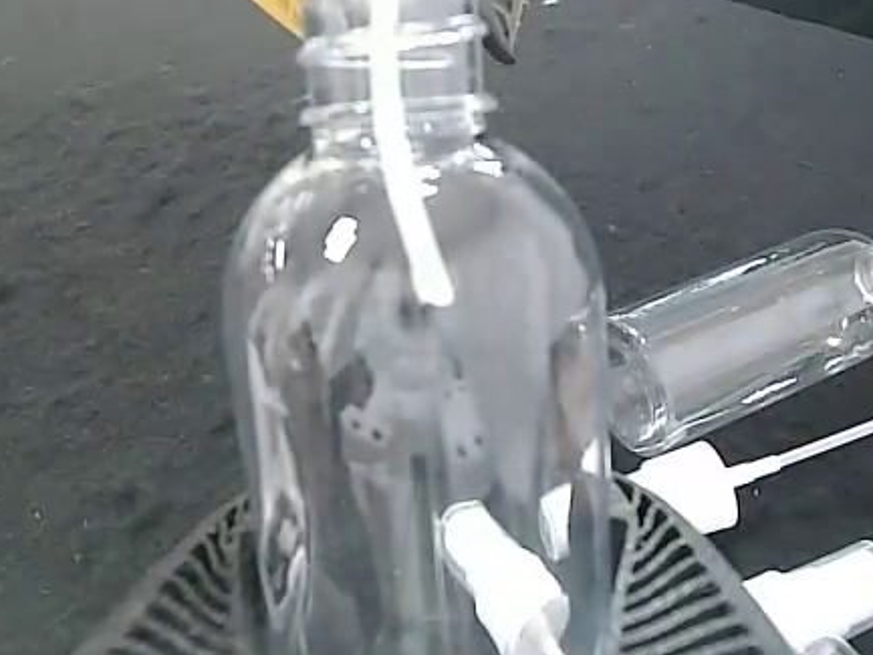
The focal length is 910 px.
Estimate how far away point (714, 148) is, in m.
0.368
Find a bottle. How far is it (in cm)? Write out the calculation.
Position in the image: (744, 335)
Edges: (737, 262), (791, 392)
Span in the image = √((791 - 737)² + (392 - 262)²) = 141 px
Real span ≈ 4.2 cm
Depth = focal length · real span / span in the image = 910 · 4.2 / 141 = 27.1 cm
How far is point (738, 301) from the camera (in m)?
0.251
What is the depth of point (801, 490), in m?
0.250
